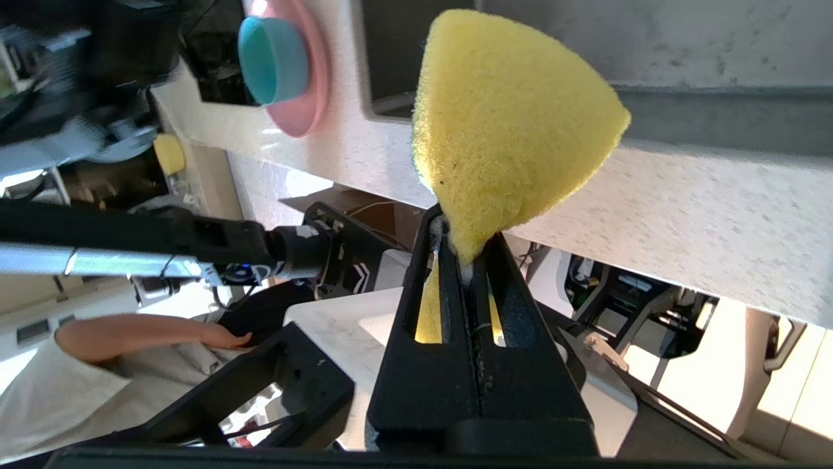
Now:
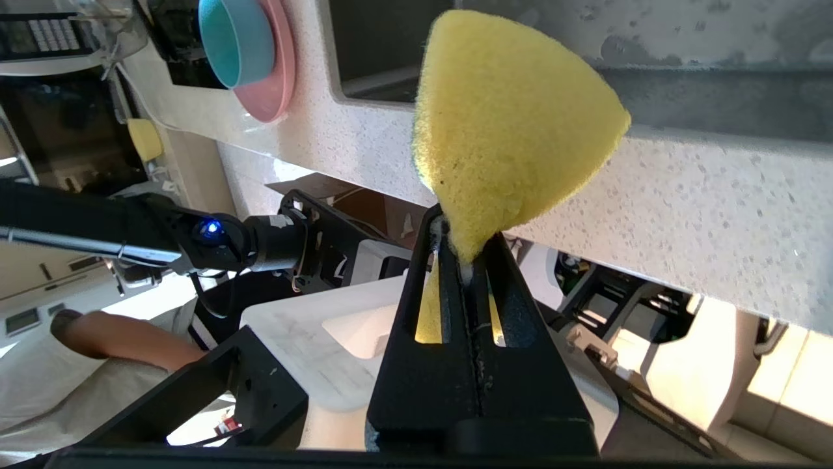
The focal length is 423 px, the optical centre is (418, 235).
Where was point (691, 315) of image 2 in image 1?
[700, 331]
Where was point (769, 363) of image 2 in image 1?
[779, 379]
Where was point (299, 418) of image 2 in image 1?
[345, 405]
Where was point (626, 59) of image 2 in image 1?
[638, 82]
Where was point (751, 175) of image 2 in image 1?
[758, 185]
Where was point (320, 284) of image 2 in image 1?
[342, 293]
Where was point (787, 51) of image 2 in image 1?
[788, 76]
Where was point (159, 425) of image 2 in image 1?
[212, 410]
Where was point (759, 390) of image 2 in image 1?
[769, 408]
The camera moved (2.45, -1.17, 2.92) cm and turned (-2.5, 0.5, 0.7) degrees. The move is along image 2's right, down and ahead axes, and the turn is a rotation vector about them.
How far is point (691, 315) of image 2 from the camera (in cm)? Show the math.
In image 1: (700, 331)
Lens distortion: small
With the camera's turn undone = (700, 331) rotated by (2.5, -0.5, -0.7) degrees = (693, 308)
Disparity in y = 308 - 315 = -7 px, too small to triangulate
Depth by eye ≈ 94.3 cm
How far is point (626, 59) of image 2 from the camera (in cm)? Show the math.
In image 1: (638, 82)
Lens distortion: small
With the camera's turn undone = (638, 82) rotated by (2.5, -0.5, -0.7) degrees = (635, 59)
Disparity in x = 635 - 626 = 9 px, too small to triangulate
Depth by eye ≈ 43.1 cm
